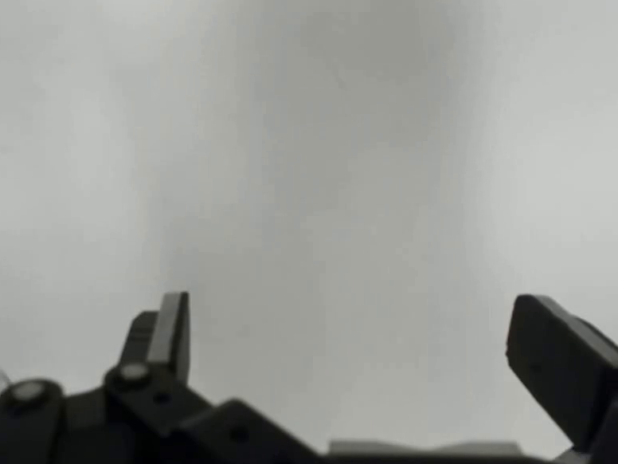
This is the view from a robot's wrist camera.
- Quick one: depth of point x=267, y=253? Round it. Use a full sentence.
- The distance from the camera to point x=267, y=253 is 52cm.
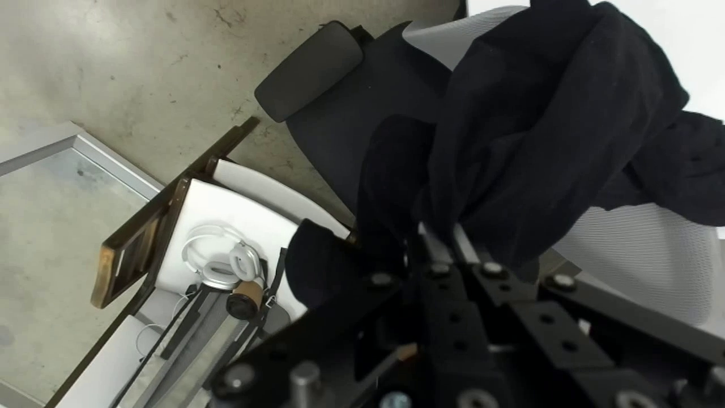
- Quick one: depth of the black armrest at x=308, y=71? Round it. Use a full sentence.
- The distance from the camera to the black armrest at x=308, y=71 is 79cm.
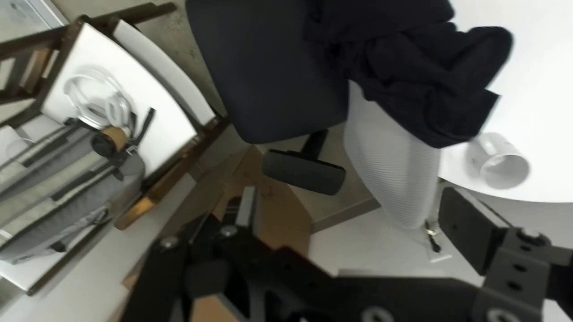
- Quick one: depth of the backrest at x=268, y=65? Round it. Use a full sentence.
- The distance from the camera to the backrest at x=268, y=65 is 93cm.
